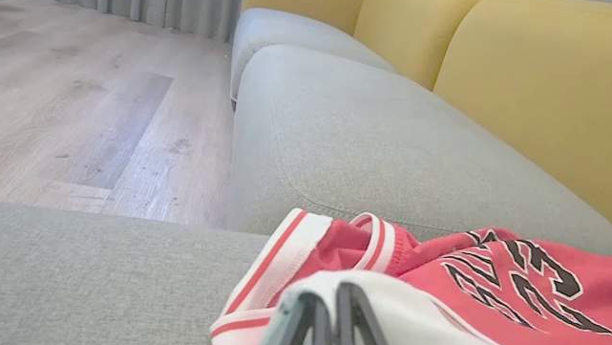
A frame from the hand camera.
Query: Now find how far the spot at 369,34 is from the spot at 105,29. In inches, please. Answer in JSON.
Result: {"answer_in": 58.5}
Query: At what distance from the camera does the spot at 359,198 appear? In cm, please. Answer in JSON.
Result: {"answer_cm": 53.8}
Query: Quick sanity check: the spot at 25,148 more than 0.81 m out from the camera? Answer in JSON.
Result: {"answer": true}
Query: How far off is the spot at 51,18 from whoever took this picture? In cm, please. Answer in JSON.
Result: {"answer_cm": 269.6}
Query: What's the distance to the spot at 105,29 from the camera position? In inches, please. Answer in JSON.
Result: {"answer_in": 110.6}
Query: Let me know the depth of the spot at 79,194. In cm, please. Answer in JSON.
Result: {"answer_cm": 106.1}
